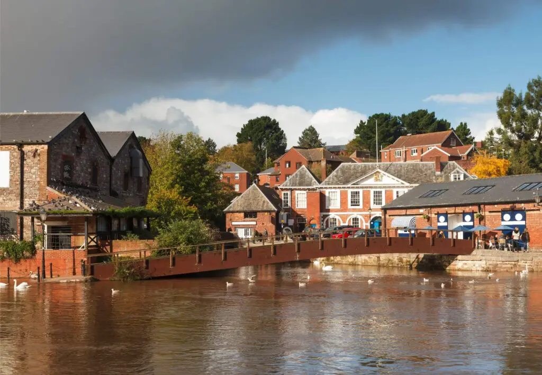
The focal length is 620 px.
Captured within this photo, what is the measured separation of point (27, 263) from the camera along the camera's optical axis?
35.4m

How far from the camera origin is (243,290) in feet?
108

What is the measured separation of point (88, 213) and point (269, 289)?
11.2 meters

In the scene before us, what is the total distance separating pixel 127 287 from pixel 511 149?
194 feet

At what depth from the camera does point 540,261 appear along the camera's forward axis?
3938cm

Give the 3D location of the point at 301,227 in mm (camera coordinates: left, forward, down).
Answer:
(-3615, 73188, 4715)

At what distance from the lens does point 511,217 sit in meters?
43.9

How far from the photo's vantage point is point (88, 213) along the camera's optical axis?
115 feet

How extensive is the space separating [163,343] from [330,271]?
26.3 m

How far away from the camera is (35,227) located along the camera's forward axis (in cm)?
3900

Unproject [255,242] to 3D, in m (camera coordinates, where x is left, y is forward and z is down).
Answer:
(1.61, 63.66, 5.69)

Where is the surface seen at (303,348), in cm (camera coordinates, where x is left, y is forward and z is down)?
(-99, 1878, 492)

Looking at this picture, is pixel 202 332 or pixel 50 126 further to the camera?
pixel 50 126

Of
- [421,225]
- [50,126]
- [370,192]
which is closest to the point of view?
[50,126]

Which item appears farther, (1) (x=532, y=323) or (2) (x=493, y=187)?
(2) (x=493, y=187)

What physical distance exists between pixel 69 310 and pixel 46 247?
1261 cm

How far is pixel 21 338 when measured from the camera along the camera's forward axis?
2031 centimetres

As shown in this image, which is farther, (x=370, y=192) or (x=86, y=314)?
(x=370, y=192)

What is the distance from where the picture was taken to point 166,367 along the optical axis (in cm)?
1666

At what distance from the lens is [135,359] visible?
17.4 metres

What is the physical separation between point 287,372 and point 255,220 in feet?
181

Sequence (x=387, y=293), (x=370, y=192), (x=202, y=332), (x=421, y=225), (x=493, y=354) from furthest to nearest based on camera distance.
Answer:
(x=370, y=192)
(x=421, y=225)
(x=387, y=293)
(x=202, y=332)
(x=493, y=354)

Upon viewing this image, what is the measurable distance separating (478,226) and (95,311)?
97.8 feet
